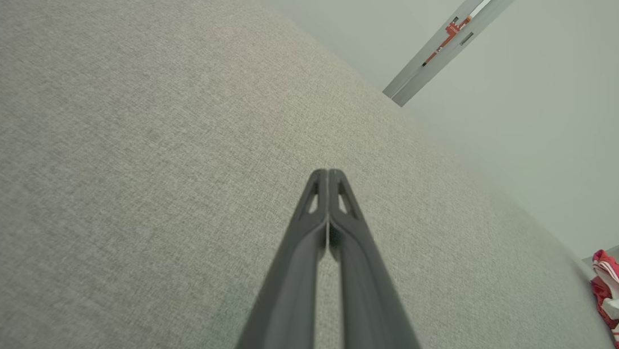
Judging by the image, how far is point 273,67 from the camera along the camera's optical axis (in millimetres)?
288

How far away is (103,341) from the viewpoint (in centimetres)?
12.0

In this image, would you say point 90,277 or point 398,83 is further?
point 398,83

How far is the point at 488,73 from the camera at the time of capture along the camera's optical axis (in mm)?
670

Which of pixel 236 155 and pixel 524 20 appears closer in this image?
pixel 236 155

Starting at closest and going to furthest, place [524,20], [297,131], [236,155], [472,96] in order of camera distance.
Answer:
1. [236,155]
2. [297,131]
3. [524,20]
4. [472,96]

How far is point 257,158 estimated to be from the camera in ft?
0.679

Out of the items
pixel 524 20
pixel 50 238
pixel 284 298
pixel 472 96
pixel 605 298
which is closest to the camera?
pixel 284 298

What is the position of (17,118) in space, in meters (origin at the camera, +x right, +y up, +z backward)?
(-0.154, 0.029, -0.142)

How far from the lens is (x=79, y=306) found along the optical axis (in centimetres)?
12.1

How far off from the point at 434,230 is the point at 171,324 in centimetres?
23.4

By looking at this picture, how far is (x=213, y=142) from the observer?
195mm

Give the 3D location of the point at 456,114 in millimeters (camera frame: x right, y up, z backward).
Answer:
(419, 172, -755)

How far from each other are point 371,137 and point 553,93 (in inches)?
26.68

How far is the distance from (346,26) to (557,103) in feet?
1.923

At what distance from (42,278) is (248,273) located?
0.303 ft

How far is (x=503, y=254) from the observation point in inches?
12.49

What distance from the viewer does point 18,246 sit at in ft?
0.389

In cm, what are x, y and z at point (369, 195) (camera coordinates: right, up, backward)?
(5.4, -1.9, -24.7)

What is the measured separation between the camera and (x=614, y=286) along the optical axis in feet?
1.343

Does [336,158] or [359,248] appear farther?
[336,158]

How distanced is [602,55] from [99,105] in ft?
3.111

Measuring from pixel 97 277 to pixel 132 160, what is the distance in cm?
6.5
